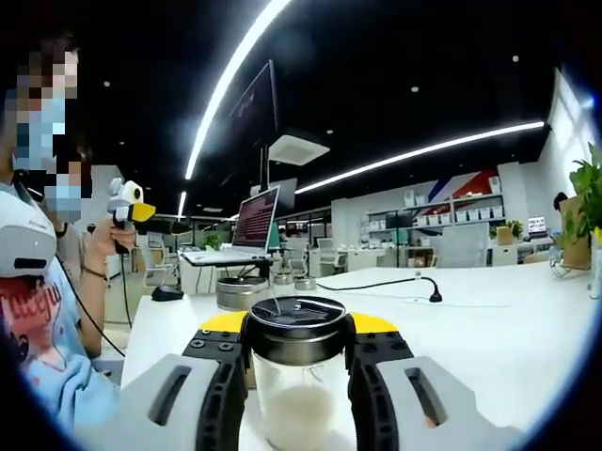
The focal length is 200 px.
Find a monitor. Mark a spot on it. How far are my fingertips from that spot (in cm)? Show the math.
Where the fingertips would meet: pixel (315, 305), depth: about 12.8 cm
Monitor: pixel (256, 213), depth: about 76.8 cm
Ahead = object depth - fingertip depth = 76.8 - 12.8 = 64.0 cm
Right of the fingertips: about -18.1 cm
Down from the fingertips: about -9.8 cm
Straight-line distance = sqrt(ahead^2 + right^2 + down^2) = sqrt(64.0^2 + (-18.1)^2 + (-9.8)^2) = 67.2 cm
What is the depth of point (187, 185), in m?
4.65
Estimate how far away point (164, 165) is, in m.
3.54
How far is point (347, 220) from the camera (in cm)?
545.4
